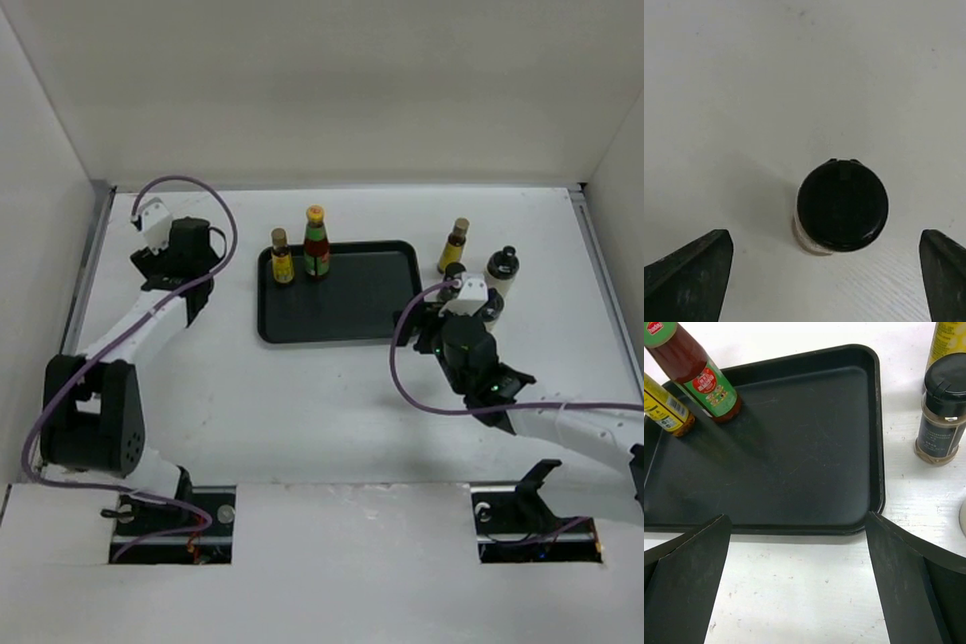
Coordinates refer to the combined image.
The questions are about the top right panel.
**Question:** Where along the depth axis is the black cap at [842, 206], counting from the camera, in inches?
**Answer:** About 7.3 inches

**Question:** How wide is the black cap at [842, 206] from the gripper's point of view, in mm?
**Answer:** About 41 millimeters

